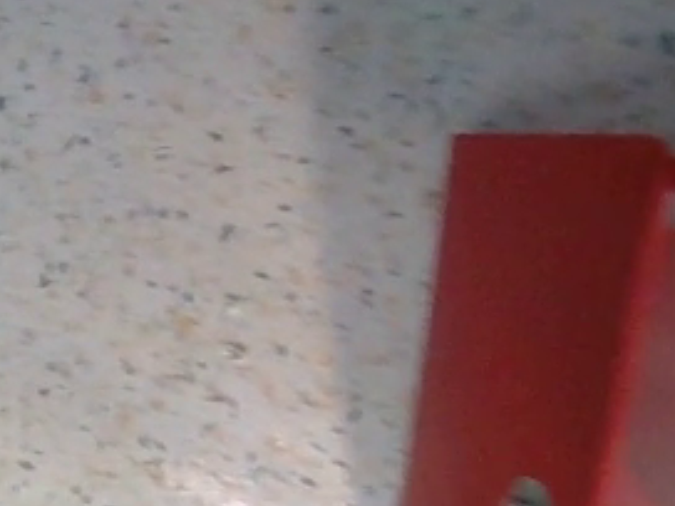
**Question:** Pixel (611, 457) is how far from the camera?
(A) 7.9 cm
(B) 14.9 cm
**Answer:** B

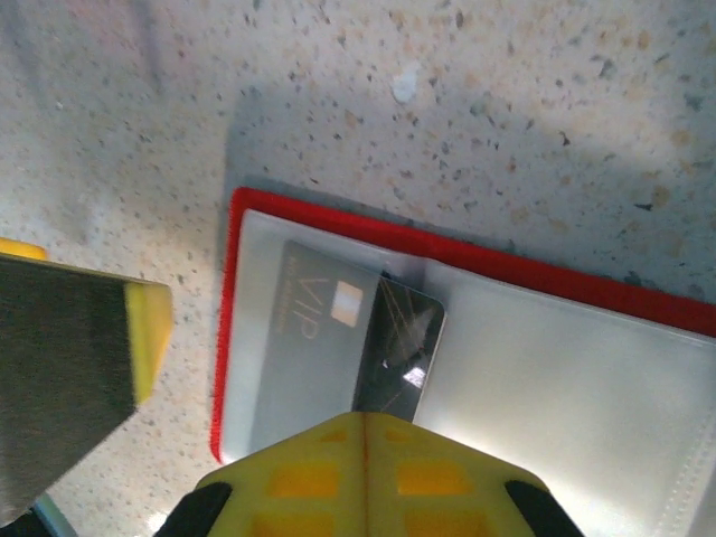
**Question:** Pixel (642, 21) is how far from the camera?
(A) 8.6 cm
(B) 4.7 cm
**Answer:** A

